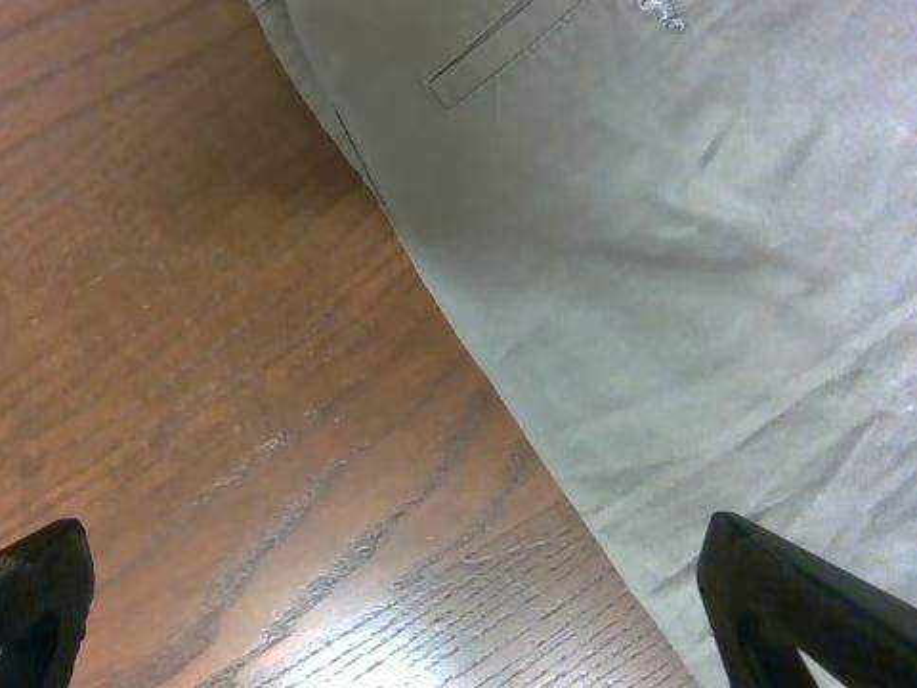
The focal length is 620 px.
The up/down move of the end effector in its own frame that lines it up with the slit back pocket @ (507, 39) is 77 millimeters up.
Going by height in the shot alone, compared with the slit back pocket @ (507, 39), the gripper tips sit lower.
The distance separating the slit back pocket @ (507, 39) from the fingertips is 162 millimeters.
